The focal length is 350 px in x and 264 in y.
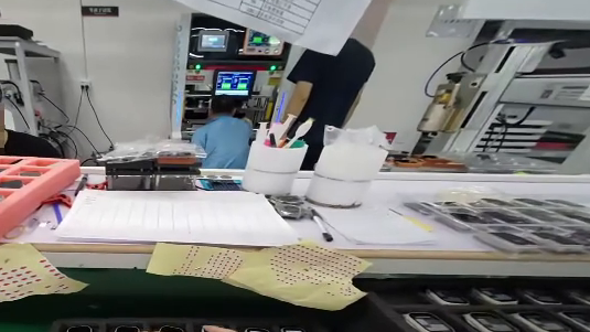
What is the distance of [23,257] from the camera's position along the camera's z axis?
12.93 inches

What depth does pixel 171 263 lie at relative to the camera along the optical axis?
1.280 feet

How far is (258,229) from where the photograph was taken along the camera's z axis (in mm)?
469

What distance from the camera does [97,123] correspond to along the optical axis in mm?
3056

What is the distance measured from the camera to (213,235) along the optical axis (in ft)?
1.379

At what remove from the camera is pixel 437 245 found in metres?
0.521

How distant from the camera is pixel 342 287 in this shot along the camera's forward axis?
1.613 feet

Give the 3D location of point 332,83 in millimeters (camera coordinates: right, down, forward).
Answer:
(144, -509, 2240)

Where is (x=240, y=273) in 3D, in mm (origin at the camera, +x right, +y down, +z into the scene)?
(-52, 169, 433)

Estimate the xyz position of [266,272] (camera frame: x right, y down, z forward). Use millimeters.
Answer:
(-22, 168, 444)

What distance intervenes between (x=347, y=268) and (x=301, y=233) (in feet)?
0.265

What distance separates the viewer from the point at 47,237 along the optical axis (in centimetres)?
34.3

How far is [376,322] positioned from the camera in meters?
0.502

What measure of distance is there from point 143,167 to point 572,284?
0.709 meters
